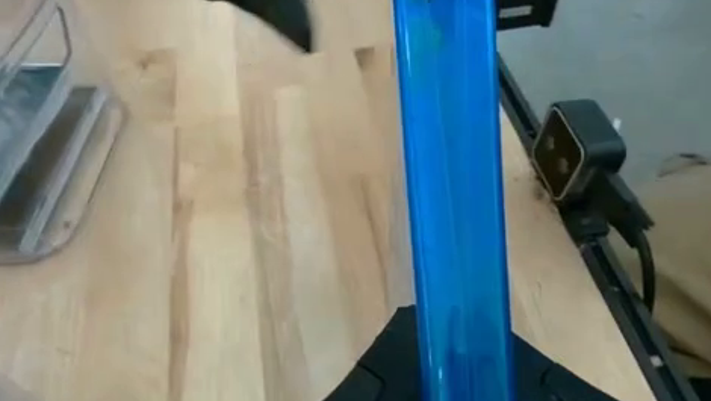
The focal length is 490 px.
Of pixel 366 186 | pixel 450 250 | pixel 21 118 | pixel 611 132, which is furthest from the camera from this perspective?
pixel 21 118

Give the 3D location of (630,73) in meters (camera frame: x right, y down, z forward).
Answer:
(0.959, -0.444, 1.669)

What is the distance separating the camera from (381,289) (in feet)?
0.895

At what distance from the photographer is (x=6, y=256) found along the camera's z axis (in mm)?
299

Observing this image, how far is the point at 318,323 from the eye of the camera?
26.3cm

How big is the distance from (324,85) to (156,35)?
0.536ft

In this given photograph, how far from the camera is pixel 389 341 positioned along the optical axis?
8.3 cm

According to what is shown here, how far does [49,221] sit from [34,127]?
8.7cm

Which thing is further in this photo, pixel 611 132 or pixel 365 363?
pixel 611 132

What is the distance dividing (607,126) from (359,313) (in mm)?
173

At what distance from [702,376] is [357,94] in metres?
0.512

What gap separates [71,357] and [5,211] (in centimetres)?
11.4

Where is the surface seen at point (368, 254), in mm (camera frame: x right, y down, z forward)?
(8, 32, 288)

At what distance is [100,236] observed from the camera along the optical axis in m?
0.309

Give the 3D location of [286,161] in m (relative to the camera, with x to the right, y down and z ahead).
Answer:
(-0.046, -0.026, 0.339)

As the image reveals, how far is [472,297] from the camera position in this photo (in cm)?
6.3

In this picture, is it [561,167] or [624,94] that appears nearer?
[561,167]

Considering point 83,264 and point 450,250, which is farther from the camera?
point 83,264

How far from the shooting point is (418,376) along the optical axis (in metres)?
0.067

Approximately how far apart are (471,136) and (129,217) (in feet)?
0.973

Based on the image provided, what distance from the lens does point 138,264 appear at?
29.4 cm

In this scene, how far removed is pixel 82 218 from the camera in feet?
1.044

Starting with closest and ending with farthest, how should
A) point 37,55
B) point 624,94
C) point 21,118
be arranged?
point 21,118 → point 37,55 → point 624,94
